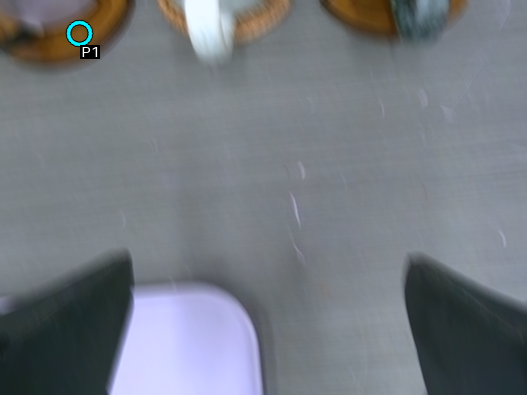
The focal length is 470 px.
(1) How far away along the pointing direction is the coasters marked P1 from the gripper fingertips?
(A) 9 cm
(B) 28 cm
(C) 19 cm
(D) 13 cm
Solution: (C)
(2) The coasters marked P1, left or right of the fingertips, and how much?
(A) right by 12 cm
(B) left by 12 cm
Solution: (B)
